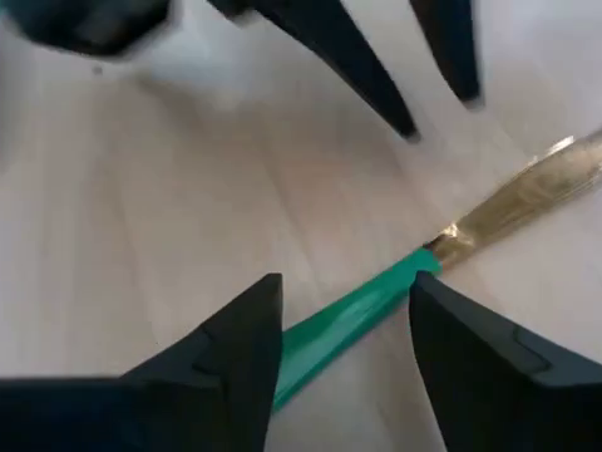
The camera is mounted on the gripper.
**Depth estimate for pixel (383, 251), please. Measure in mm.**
129 millimetres

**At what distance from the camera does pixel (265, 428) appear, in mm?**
82 millimetres

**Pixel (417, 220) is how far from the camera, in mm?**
133 millimetres

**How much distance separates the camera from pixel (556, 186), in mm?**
131 millimetres

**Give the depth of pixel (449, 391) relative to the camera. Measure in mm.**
83 millimetres

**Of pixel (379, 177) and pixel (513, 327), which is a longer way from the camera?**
pixel (379, 177)

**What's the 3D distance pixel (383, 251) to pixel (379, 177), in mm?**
28 millimetres

